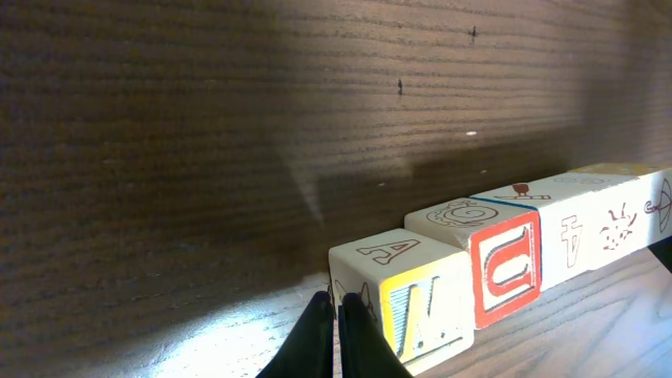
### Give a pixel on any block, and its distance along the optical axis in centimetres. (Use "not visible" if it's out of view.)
column 404, row 289, 8.7 centimetres

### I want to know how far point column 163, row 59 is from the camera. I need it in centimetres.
7.9

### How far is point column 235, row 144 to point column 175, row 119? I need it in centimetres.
1.5

